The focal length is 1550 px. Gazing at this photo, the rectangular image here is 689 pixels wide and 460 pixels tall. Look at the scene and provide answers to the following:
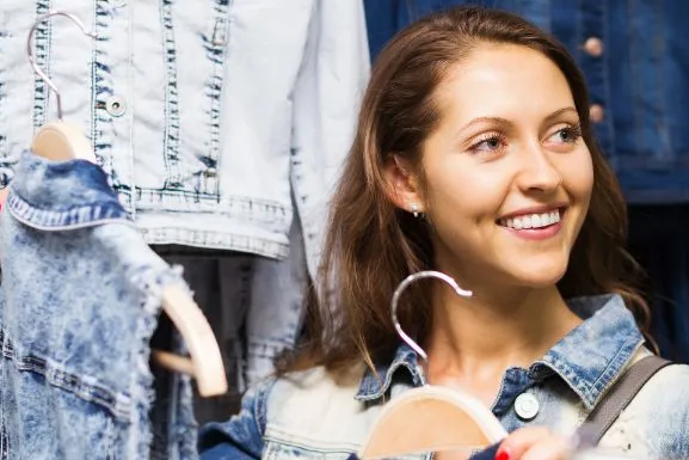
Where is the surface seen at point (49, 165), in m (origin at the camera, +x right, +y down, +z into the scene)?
(-0.25, -0.06, 1.35)

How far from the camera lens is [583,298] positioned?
5.87 ft

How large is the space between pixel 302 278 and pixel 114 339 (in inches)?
39.3

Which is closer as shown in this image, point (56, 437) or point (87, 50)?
point (56, 437)

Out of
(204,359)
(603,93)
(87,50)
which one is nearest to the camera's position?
(204,359)

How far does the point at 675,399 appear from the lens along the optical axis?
1556 millimetres

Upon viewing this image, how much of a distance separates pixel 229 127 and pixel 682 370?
2.48 ft

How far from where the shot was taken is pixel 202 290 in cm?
229

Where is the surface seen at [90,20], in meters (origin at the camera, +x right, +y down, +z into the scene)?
(-0.32, -0.26, 1.97)

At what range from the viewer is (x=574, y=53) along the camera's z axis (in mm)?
2335

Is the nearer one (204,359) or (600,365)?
(204,359)

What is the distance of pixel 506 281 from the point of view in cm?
168

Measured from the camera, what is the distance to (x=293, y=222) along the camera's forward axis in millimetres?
2212

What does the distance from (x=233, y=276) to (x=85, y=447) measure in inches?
39.8

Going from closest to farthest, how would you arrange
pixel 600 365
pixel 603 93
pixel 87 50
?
pixel 600 365 → pixel 87 50 → pixel 603 93

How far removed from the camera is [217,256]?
86.3 inches

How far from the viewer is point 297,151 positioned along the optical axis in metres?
2.19

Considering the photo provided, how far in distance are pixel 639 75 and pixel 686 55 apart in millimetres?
87

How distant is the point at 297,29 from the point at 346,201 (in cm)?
36

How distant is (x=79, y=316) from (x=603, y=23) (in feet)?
4.28

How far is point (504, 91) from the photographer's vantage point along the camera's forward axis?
168 centimetres

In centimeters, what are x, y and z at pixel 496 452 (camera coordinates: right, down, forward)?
(12, 18, 123)
